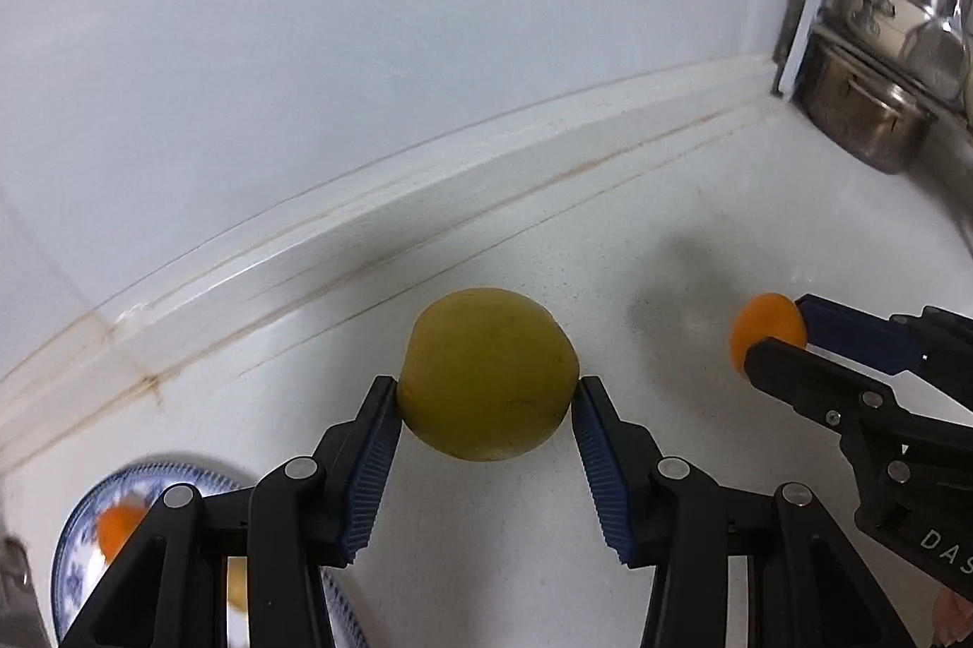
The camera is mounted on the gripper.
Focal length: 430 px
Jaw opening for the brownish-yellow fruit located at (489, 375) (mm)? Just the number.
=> 44
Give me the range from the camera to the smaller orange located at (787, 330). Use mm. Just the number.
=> 127
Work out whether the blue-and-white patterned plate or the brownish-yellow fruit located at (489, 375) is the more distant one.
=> blue-and-white patterned plate
